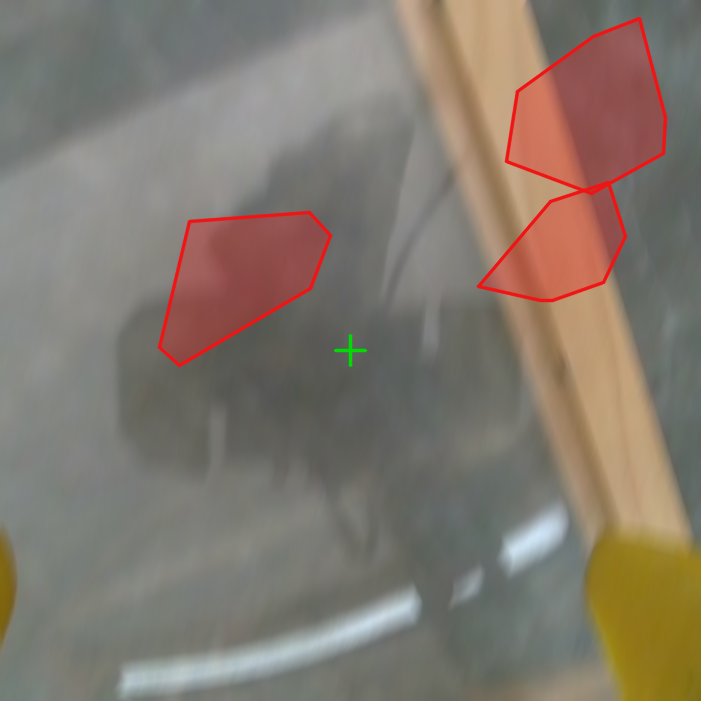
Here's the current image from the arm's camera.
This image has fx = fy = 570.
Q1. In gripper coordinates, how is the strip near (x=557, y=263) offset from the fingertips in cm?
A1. right by 5.8 centimeters, up by 3.3 centimeters, forward by 5.5 centimeters

